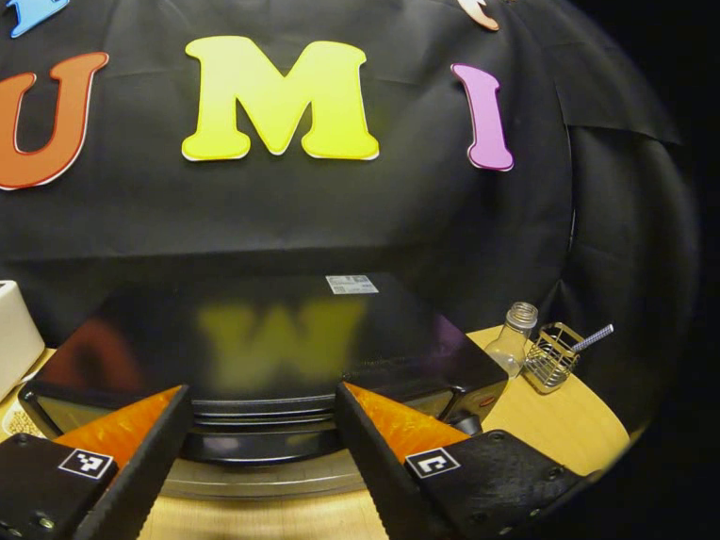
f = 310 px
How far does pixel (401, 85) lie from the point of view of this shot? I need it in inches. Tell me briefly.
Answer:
Along the camera's viewing axis, pixel (401, 85) is 19in out.
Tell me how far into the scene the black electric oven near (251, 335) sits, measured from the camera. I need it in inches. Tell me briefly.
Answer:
The distance from the camera to the black electric oven near (251, 335) is 7in.
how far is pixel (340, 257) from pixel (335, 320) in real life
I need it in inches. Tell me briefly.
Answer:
Measured point to point, pixel (335, 320) and pixel (340, 257) are 12in apart.
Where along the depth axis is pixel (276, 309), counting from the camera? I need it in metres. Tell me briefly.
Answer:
Pixel (276, 309) is at a depth of 0.23m.
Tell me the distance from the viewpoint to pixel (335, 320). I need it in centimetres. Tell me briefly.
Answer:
From the lens, pixel (335, 320) is about 22cm away.
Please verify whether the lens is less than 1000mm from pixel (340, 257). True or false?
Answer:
True
